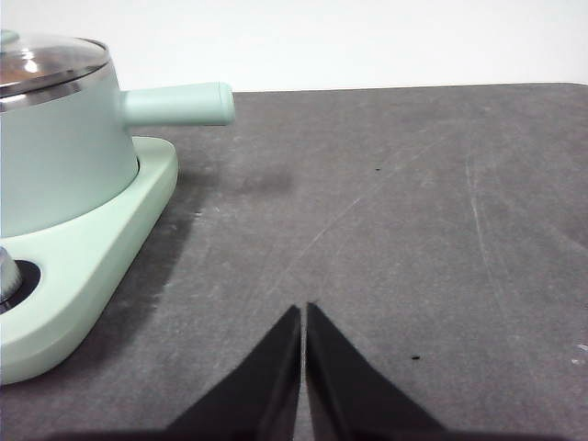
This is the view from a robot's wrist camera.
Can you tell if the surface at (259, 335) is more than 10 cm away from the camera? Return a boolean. True
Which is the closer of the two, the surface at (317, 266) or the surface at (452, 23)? The surface at (317, 266)
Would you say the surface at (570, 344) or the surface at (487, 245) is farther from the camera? The surface at (487, 245)
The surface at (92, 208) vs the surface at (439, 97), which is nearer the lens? The surface at (92, 208)
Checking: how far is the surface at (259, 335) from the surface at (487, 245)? 20 cm
